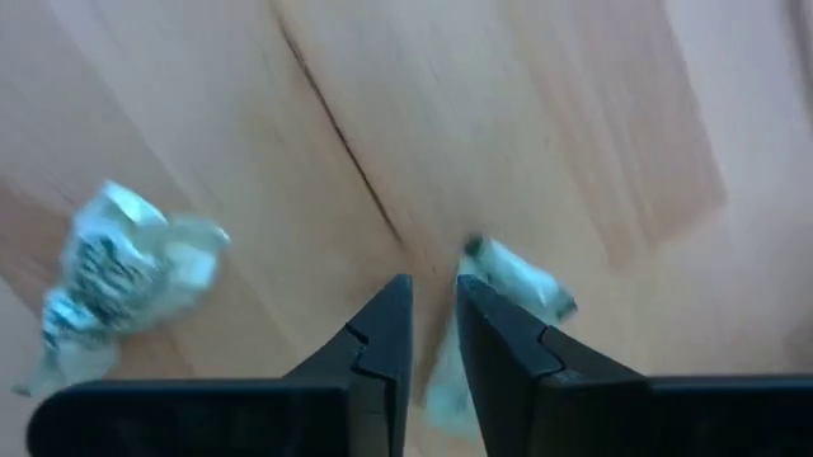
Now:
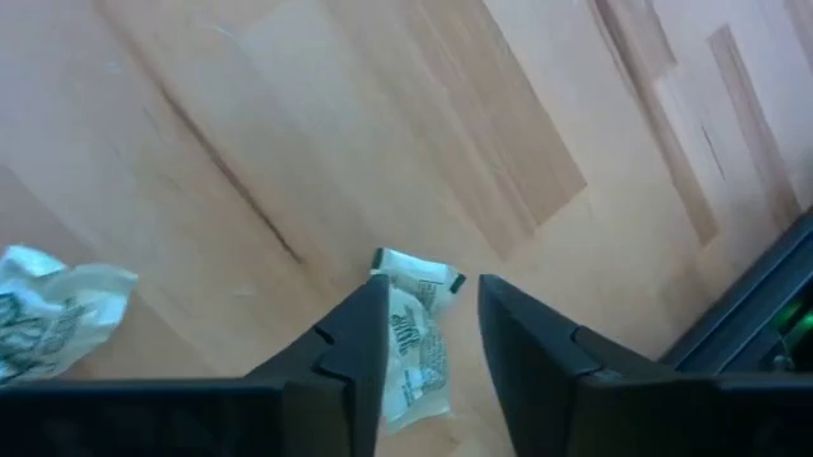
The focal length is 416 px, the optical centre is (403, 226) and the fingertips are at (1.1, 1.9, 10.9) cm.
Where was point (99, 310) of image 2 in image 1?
[188, 268]
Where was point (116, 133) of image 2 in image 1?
[227, 73]
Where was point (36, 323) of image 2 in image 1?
[126, 272]
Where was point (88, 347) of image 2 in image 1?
[173, 305]
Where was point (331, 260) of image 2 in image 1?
[434, 246]
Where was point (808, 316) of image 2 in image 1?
out of view
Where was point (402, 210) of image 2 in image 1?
[516, 198]
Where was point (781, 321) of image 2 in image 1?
out of view
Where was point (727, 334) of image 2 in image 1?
out of view
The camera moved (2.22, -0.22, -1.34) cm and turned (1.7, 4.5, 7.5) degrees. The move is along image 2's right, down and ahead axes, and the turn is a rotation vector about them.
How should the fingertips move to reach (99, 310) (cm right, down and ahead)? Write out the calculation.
Same point in image 1: (188, 268)
Lens distortion: small
Without the rotation = (188, 268) rotated by (-1.7, -4.5, -7.5) degrees = (152, 314)
Parallax in x = 152 - 99 = 53 px
Pixels from centre = 152 - 403 = -251 px
Depth = (focal length * move right - pixels from centre * move ahead) / parallax = (416 * 2.22 - (-251) * (-1.34)) / 53 = (923.52 - 336.34) / 53 = 587.18 / 53 = 11.1 cm
Right of the camera = (x - centre x) * depth / focal length = (99 - 403) * 11.1 / 416 = -8.1 cm
Down from the camera = (y - centre y) * depth / focal length = (310 - 226) * 11.1 / 416 = 2.2 cm
From the fingertips = (right, down, depth) - fingertips = (-8.1, 2.2, 11.1) - (1.1, 1.9, 10.9) = (-9.2, 0.3, 0.2) cm
Between the fingers? no
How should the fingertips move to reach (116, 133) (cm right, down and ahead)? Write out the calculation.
Same point in image 1: (227, 73)
Lens distortion: small
Without the rotation = (227, 73) rotated by (-1.7, -4.5, -7.5) degrees = (171, 108)
Parallax in x = 171 - 116 = 55 px
Pixels from centre = 171 - 403 = -232 px
Depth = (focal length * move right - pixels from centre * move ahead) / parallax = (416 * 2.22 - (-232) * (-1.34)) / 55 = (923.52 - 310.88) / 55 = 612.64 / 55 = 11.1 cm
Right of the camera = (x - centre x) * depth / focal length = (116 - 403) * 11.1 / 416 = -7.7 cm
Down from the camera = (y - centre y) * depth / focal length = (133 - 226) * 11.1 / 416 = -2.5 cm
From the fingertips = (right, down, depth) - fingertips = (-7.7, -2.5, 11.1) - (1.1, 1.9, 10.9) = (-8.8, -4.4, 0.2) cm
Between the fingers? no
